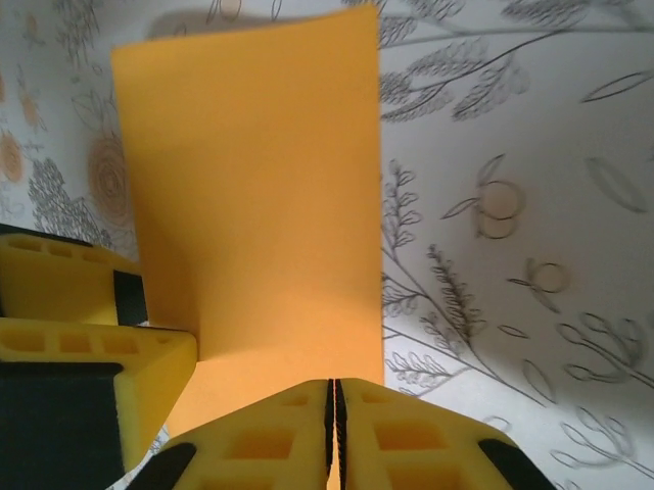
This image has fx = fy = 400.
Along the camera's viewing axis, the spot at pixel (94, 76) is 0.168 metres out.
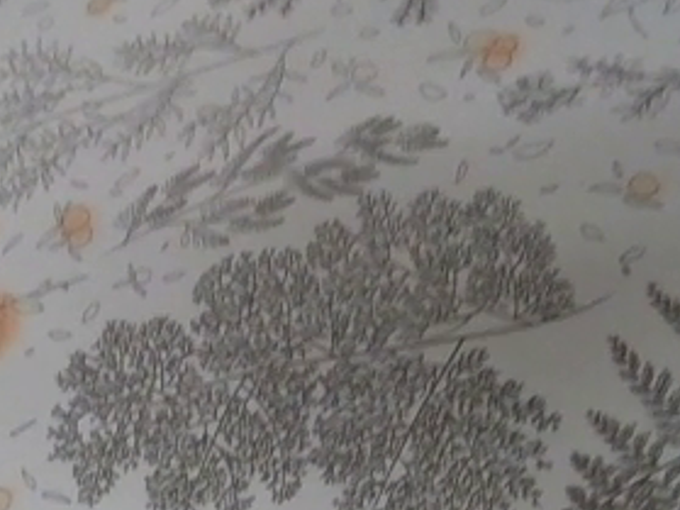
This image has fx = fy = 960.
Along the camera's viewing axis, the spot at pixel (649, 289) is 0.265 metres out.
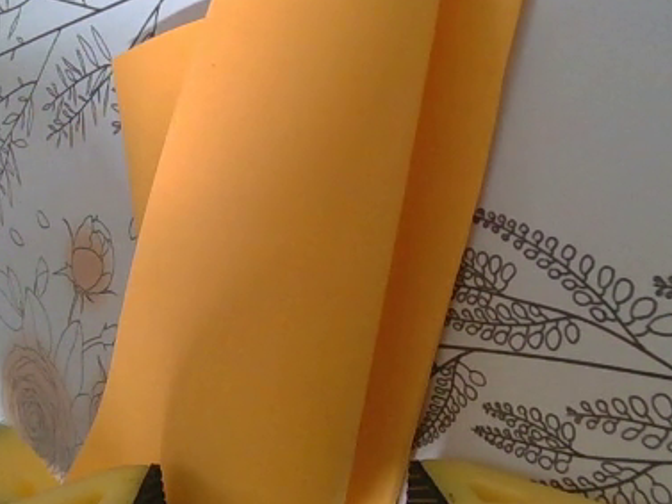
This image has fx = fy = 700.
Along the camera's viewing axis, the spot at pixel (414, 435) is 0.098 metres out.
